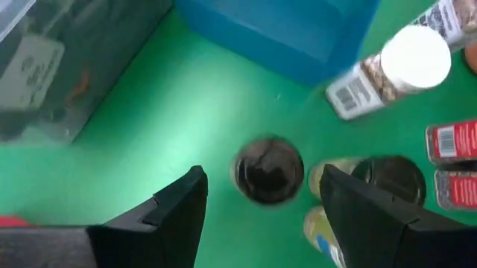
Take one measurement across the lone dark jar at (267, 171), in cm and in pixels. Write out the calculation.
Actual size ≈ 4.2 cm
Opposite edges: (267, 136), (267, 205)
Size in pixels = 205 − 136 = 69 px
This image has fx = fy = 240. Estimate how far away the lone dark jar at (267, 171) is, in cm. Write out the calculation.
Distance from the camera = focal length × actual size / size in pixels = 240 × 4.2 / 69 = 14.6 cm
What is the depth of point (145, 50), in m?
0.26
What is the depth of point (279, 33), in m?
0.28
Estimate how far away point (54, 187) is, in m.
0.23
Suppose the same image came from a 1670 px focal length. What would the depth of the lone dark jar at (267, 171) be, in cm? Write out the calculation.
Distance from the camera = focal length × actual size / size in pixels = 1670 × 4.2 / 69 = 101.7 cm
